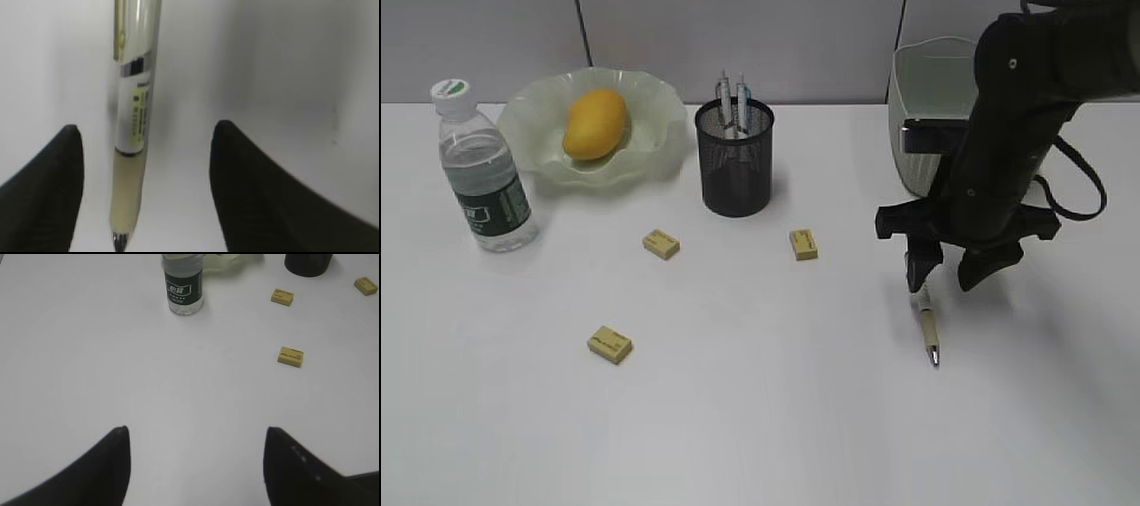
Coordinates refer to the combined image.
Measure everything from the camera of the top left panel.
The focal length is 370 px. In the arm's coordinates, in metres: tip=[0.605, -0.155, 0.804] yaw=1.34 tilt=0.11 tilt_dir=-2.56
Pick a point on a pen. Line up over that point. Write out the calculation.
Pen: pixel (133, 108)
Going straight down, the gripper lands at: (150, 123)
Error right in the picture ≈ -0.007 m
Error up in the picture ≈ 0.007 m
Picture right, in the arm's axes = (cos(yaw), sin(yaw)) = (cos(1.34), sin(1.34)) = (0.229, 0.973)
Picture up, in the arm's axes = (-sin(yaw), cos(yaw)) = (-0.973, 0.229)
Move = error right × picture right + error up × picture up = -0.007 × (0.229, 0.973) + 0.007 × (-0.973, 0.229) = (-0.008, -0.005) m
Goal = tip + move = (0.605, -0.155) + (-0.008, -0.005) = (0.597, -0.160) m
Distance to move = √((-0.008)² + (-0.005)²) = 0.009 m
Lined up before moving (within 0.02 m)? 0.009 < 0.02, so yes
